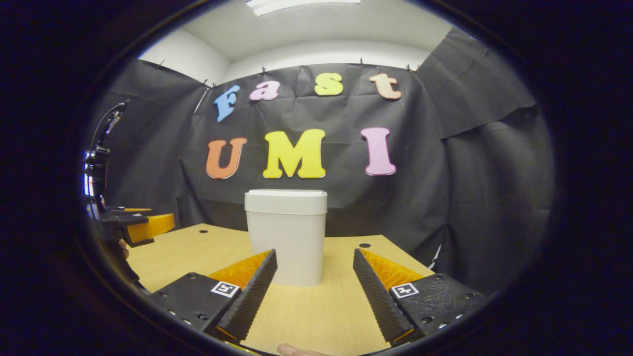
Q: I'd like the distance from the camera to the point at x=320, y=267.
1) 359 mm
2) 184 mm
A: 1
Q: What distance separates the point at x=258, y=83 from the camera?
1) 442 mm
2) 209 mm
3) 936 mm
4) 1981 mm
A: 3
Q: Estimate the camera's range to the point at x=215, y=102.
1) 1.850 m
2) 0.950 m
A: 2
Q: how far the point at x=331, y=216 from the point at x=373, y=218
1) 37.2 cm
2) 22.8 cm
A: 2
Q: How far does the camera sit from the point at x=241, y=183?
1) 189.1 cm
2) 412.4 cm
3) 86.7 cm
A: 3
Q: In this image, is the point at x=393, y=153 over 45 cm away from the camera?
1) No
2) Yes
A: 2
